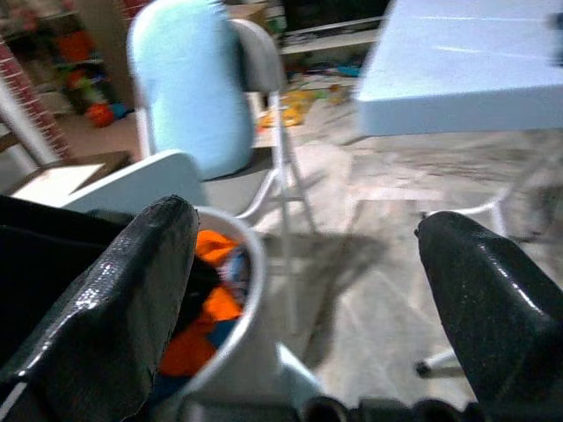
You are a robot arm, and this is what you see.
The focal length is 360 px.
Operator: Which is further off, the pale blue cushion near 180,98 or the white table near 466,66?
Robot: My answer is the pale blue cushion.
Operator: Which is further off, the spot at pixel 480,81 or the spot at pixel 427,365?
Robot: My answer is the spot at pixel 427,365.
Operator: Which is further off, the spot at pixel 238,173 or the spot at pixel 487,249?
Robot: My answer is the spot at pixel 238,173.
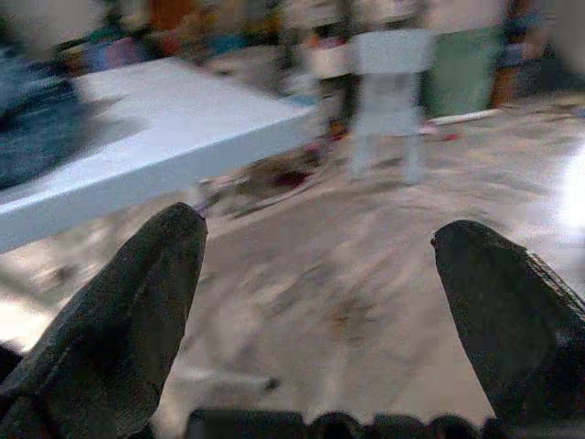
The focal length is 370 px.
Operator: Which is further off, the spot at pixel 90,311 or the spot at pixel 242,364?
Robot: My answer is the spot at pixel 242,364.
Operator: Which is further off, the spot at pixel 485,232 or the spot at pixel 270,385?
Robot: My answer is the spot at pixel 270,385.
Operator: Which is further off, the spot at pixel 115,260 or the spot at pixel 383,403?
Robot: My answer is the spot at pixel 383,403.
